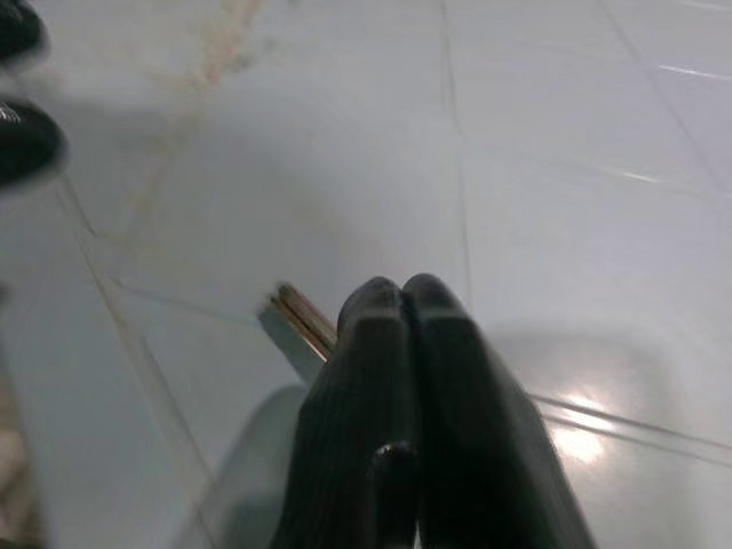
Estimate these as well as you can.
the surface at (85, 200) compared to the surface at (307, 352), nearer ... the surface at (307, 352)
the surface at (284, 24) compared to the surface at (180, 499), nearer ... the surface at (180, 499)
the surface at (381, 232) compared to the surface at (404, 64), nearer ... the surface at (381, 232)
